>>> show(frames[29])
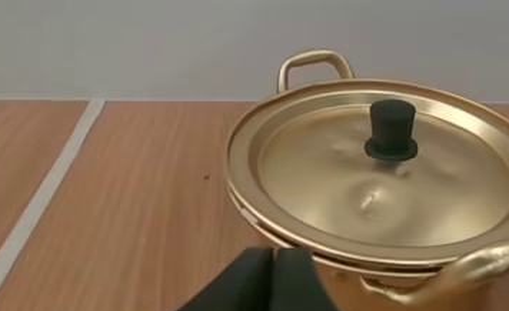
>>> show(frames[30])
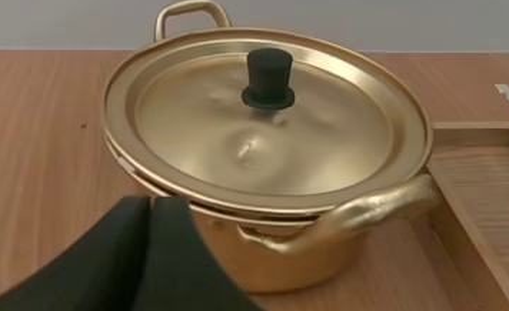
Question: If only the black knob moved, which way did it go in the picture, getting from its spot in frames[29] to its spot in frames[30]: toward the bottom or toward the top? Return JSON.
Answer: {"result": "toward the top"}

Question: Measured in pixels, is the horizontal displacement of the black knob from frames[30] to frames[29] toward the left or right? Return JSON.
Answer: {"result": "right"}

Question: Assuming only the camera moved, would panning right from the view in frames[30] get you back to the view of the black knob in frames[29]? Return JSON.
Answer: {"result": "no"}

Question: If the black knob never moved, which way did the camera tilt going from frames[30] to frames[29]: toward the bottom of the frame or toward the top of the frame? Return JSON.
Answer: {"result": "toward the top of the frame"}

